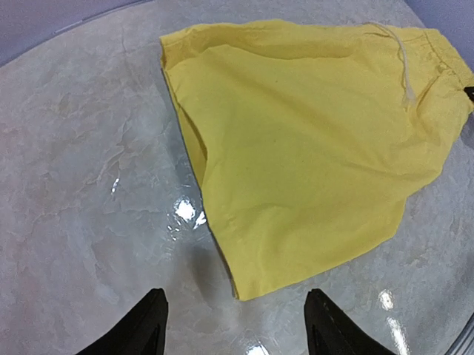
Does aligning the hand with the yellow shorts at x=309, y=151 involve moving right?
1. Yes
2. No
1.
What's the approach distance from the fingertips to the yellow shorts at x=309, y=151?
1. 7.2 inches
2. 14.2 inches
1.
